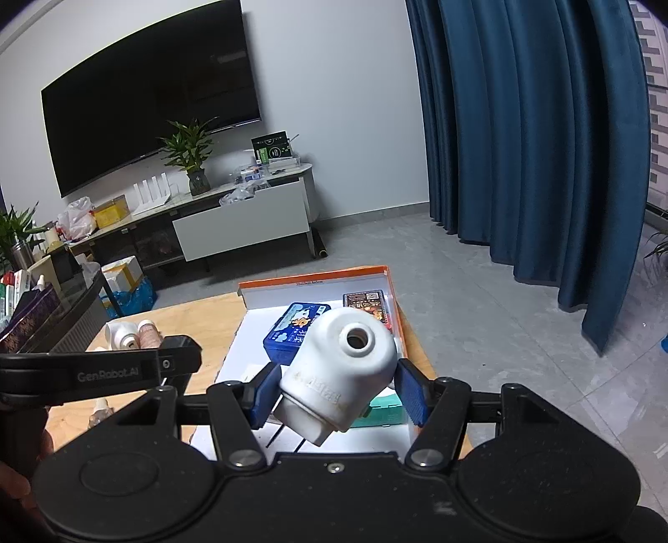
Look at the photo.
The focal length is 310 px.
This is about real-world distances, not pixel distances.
direct distance pixel column 407, row 328–pixel column 167, row 285:
1628 mm.
range pixel column 466, row 369 to pixel column 180, row 57:
1949 mm.
depth reading for pixel column 167, row 285:
1598 mm.
d(pixel column 332, row 248, pixel column 552, row 400):
1282 mm.
